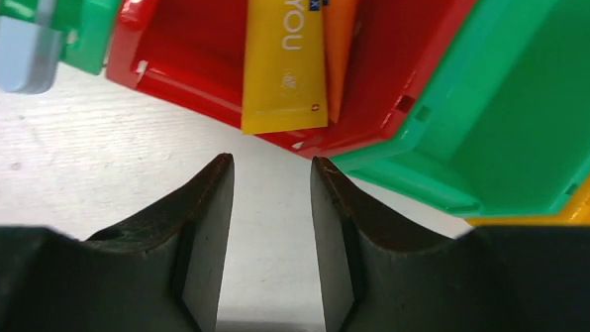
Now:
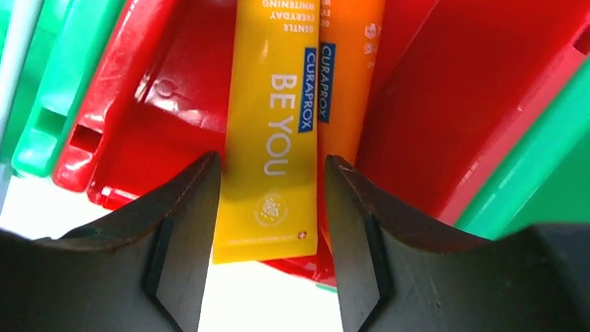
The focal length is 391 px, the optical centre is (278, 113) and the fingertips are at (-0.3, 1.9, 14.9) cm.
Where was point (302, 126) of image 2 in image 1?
[311, 5]
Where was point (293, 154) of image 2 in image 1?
[306, 30]
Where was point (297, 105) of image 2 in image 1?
out of view
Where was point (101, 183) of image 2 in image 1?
[139, 56]
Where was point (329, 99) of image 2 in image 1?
out of view
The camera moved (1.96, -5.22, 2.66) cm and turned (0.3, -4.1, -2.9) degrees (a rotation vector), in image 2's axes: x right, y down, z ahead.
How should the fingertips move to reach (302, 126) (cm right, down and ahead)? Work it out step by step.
Match in image 1: (311, 5)
Lens distortion: small
With the camera's turn undone = (311, 5) rotated by (-0.3, 4.1, 2.9) degrees = (345, 9)
Disparity in y = 9 − 126 = -117 px
Pixels from centre = 9 − 113 = -104 px
Depth = (focal length × move down − pixels from centre × move ahead) ÷ disparity = (391 × (-5.22) − (-104) × 2.66) ÷ (-117) = (-2041.02 − (-276.64)) ÷ (-117) = -1764.38 ÷ (-117) = 15.1 cm
Right of the camera = (x − centre x) × depth ÷ focal length = (302 − 278) × 15.1 ÷ 391 = 0.9 cm
Down from the camera = (y − centre y) × depth ÷ focal length = (126 − 113) × 15.1 ÷ 391 = 0.5 cm
Offset = (right, down, depth) − fingertips = (0.9, 0.5, 15.1) − (-0.3, 1.9, 14.9) = (1.2, -1.4, 0.2) cm
Would closing now pinch that exact spot? maybe
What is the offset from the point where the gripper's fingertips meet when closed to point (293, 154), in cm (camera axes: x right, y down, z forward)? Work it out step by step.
Match in image 1: (306, 30)
Lens distortion: small
With the camera's turn undone = (306, 30) rotated by (-0.3, 4.1, 2.9) degrees = (338, 34)
Disparity in y = 34 − 154 = -120 px
Pixels from centre = 34 − 113 = -79 px
Depth = (focal length × move down − pixels from centre × move ahead) ÷ disparity = (391 × (-5.22) − (-79) × 2.66) ÷ (-120) = (-2041.02 − (-210.14)) ÷ (-120) = -1830.88 ÷ (-120) = 15.3 cm
Right of the camera = (x − centre x) × depth ÷ focal length = (293 − 278) × 15.3 ÷ 391 = 0.6 cm
Down from the camera = (y − centre y) × depth ÷ focal length = (154 − 113) × 15.3 ÷ 391 = 1.6 cm
Offset = (right, down, depth) − fingertips = (0.6, 1.6, 15.3) − (-0.3, 1.9, 14.9) = (0.9, -0.3, 0.4) cm
Would closing now pinch that exact spot? yes
